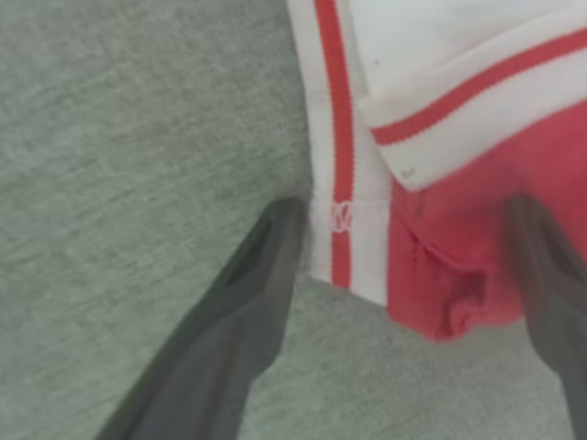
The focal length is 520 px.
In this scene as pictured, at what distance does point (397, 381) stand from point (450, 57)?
0.073 meters

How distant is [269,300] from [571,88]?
0.067 m

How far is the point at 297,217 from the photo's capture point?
10.2 cm

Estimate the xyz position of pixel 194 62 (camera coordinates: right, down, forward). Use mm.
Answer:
(-17, -29, 99)

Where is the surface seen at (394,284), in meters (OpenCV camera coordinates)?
(0.021, 0.014, 0.108)

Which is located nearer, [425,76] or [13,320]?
[425,76]

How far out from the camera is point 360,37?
0.299 ft

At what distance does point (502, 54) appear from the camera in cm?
8.8

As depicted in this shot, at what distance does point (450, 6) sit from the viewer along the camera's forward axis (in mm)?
87

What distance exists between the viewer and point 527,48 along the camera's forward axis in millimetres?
87

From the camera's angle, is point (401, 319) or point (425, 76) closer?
point (425, 76)

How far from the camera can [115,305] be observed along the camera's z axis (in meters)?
0.115

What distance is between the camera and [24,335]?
118mm

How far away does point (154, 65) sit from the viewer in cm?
10.0

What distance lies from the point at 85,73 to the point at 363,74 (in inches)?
1.93

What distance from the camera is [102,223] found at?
0.109m

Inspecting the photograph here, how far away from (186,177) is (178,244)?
0.54 inches

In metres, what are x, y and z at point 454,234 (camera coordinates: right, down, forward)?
(0.033, 0.003, 0.102)

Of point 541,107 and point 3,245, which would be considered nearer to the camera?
point 541,107

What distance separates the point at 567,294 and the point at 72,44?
0.307 feet

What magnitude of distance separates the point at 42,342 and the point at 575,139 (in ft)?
0.374
